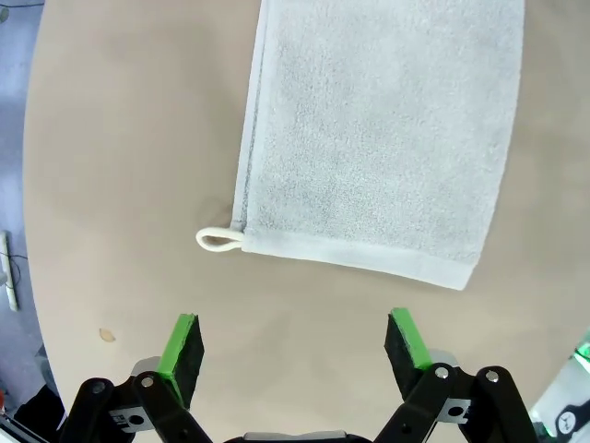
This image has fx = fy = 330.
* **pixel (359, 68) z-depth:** 19.5 cm.
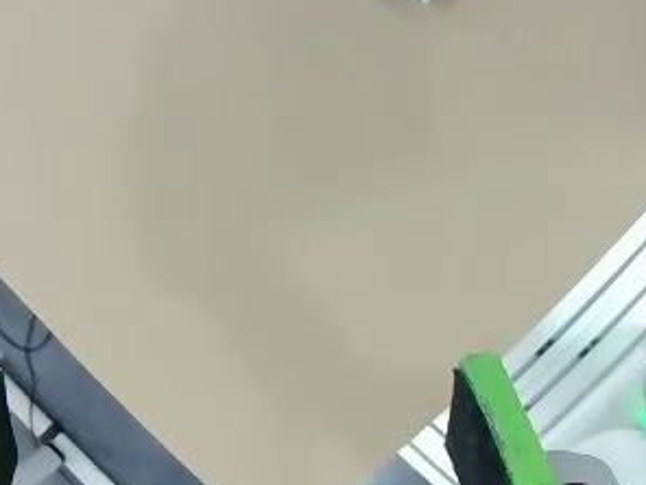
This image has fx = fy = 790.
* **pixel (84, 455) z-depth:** 175.2 cm.
